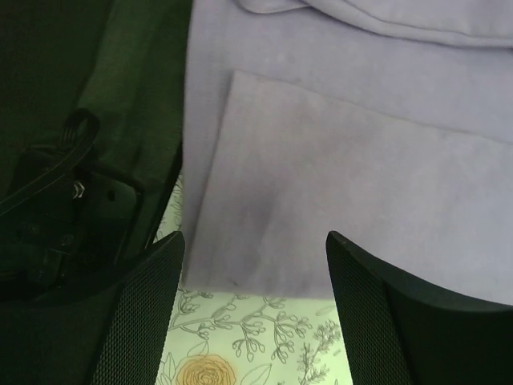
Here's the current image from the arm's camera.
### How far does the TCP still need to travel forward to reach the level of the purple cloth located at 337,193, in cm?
4.7 centimetres.

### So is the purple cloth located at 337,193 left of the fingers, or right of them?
Right.

